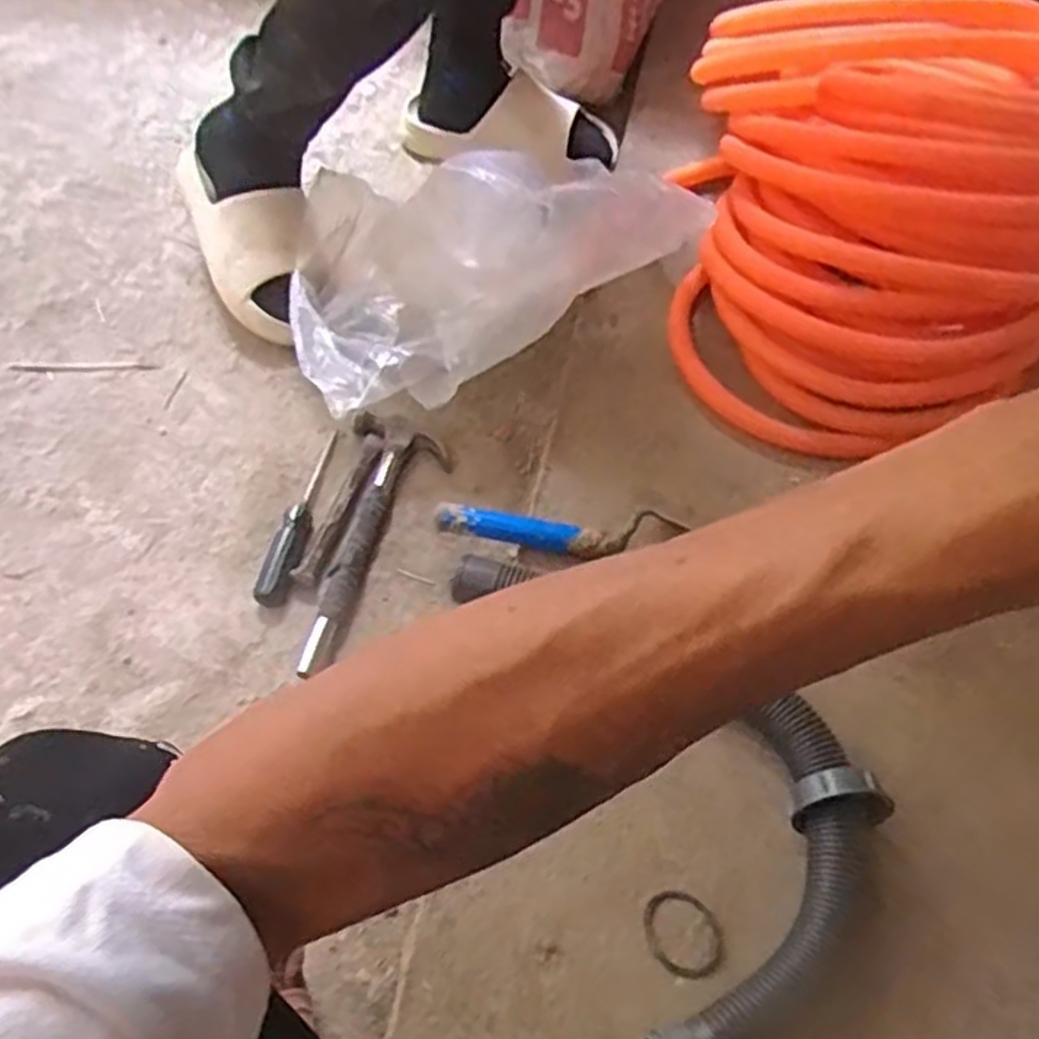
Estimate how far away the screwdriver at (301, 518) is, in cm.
83.3
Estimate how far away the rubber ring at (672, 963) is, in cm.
62.0
